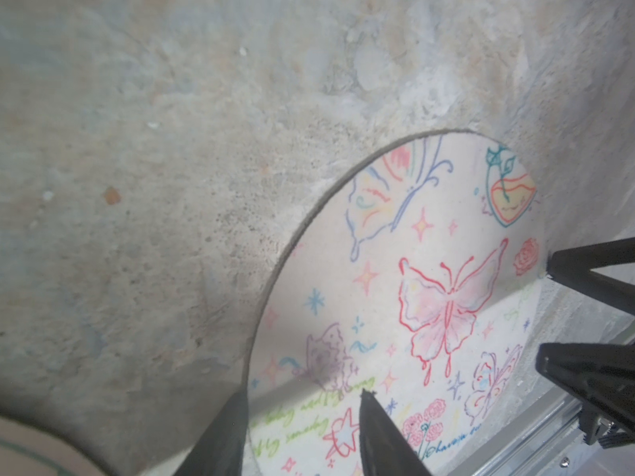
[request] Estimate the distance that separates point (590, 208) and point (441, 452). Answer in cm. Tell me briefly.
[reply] roughly 15.9 centimeters
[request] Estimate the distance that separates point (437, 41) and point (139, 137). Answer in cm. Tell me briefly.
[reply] roughly 9.1 centimeters
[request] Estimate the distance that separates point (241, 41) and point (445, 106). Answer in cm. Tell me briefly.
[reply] roughly 7.0 centimeters
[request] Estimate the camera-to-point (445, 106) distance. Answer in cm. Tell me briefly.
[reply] Point (445, 106) sits about 9.6 centimeters away.
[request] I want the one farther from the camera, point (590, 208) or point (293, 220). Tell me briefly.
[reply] Point (590, 208), by depth.
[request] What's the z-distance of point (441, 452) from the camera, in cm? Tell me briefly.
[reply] I'd estimate 16.2 centimeters.
